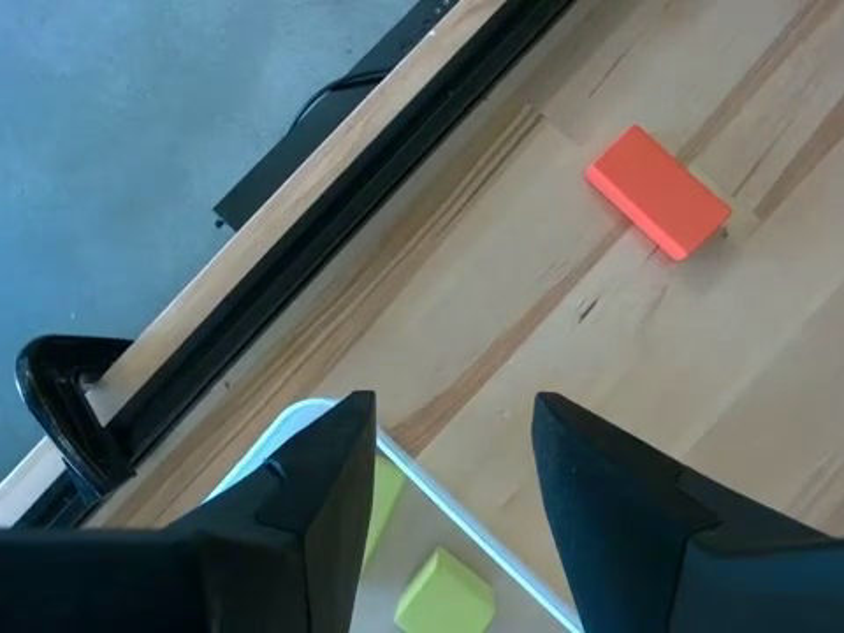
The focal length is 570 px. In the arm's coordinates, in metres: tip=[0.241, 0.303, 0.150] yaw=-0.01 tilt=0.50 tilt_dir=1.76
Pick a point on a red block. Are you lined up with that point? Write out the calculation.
Red block: at (658, 190)
Where the gripper would land: (471, 408)
Gap right in the image ≈ 0.086 m
Gap up in the image ≈ 0.099 m
Image right, in the arm's axes = (cos(yaw), sin(yaw)) = (cos(-0.01), sin(-0.01)) = (1.000, -0.010)
Image up, in the arm's axes = (-sin(yaw), cos(yaw)) = (0.010, 1.000)
Move = gap right × image right + gap up × image up = 0.086 × (1.000, -0.010) + 0.099 × (0.010, 1.000) = (0.087, 0.098) m
Goal = tip + move = (0.241, 0.303) + (0.087, 0.098) = (0.328, 0.401) m
Distance to move = √(0.087² + 0.098²) = 0.131 m
Lined up (within 0.02 m)? 0.131 ≥ 0.02, so no
